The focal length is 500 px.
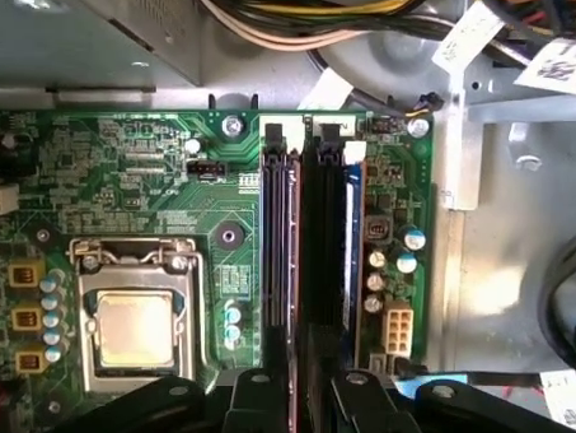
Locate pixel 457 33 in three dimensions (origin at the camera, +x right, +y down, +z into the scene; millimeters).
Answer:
(57, -61, 170)

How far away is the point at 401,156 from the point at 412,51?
4.3 cm

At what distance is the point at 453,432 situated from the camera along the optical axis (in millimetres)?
101

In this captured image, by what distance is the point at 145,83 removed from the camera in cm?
18.0

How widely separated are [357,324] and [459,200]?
0.218ft

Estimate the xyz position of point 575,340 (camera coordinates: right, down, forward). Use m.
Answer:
(0.127, 0.055, 0.228)

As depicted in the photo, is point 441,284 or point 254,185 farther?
point 441,284

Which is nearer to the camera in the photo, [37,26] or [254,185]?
[37,26]

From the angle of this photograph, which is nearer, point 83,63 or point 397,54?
point 83,63

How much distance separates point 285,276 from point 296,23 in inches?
3.77

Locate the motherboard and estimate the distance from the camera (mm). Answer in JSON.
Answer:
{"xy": [145, 191], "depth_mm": 197}

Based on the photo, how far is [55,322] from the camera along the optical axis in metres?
0.196

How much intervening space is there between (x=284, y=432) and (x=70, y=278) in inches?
5.50

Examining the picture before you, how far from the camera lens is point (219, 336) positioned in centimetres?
20.9

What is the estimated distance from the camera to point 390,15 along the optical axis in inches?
7.55

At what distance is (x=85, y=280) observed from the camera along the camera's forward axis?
0.647 ft

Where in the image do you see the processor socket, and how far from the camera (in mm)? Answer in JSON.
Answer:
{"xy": [134, 327], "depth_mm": 201}

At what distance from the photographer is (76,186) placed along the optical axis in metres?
0.195

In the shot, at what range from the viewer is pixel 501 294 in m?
0.232
